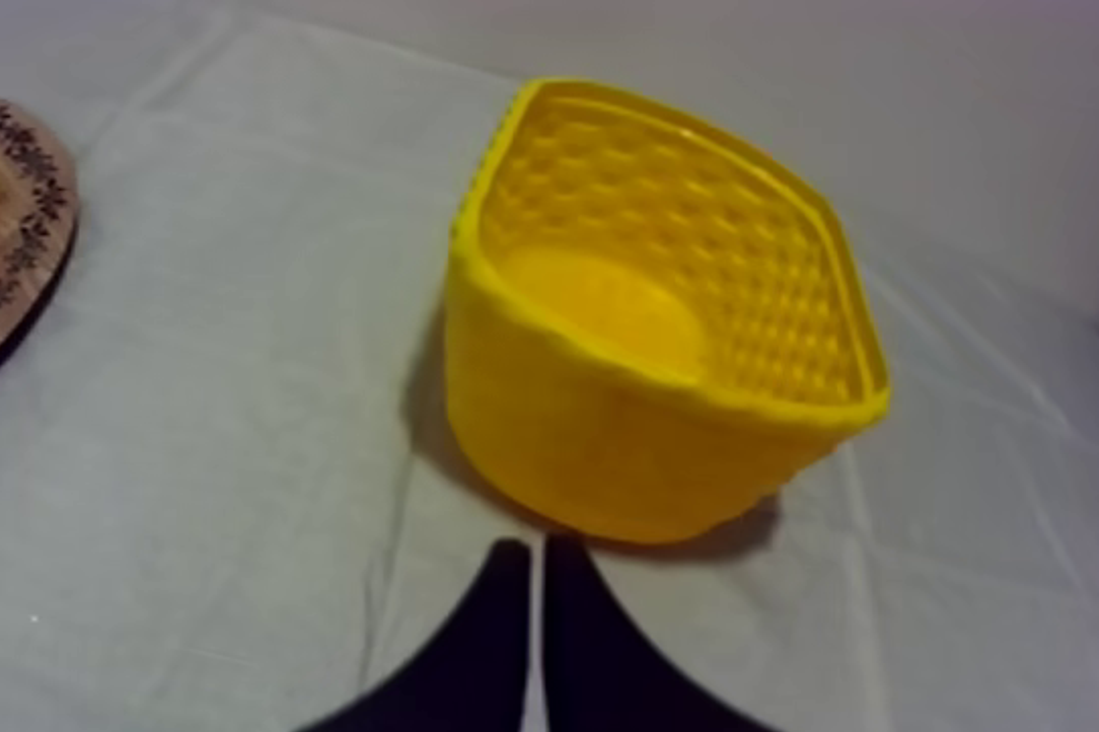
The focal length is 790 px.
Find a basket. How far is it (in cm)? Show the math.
Position in the image: (653, 414)
Opposite edges: (451, 239), (862, 431)
Size in pixels = sqrt((862 - 451)^2 + (431 - 239)^2) = 454 px
Actual size: about 15.9 cm
Depth = focal length * actual size / size in pixels = 790 * 15.9 / 454 = 27.7 cm
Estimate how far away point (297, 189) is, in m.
0.427
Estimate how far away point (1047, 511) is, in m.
0.455
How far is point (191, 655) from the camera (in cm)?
23.5
